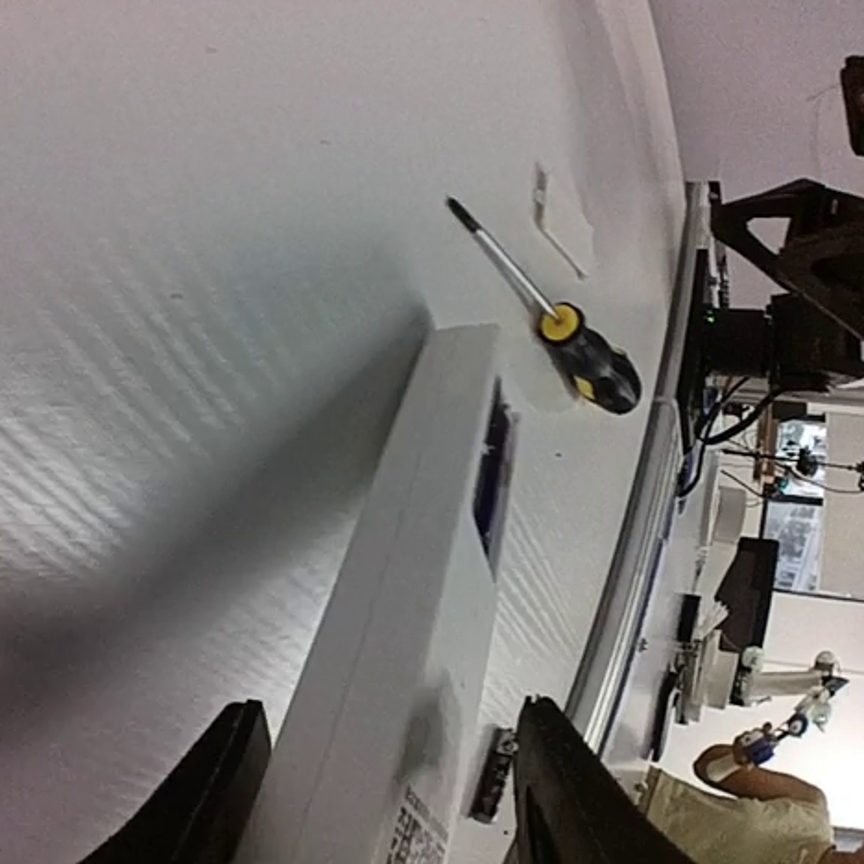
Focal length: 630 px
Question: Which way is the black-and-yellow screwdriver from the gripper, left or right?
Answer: Right.

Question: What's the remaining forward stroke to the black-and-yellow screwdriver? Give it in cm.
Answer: Around 16.3 centimetres to go.

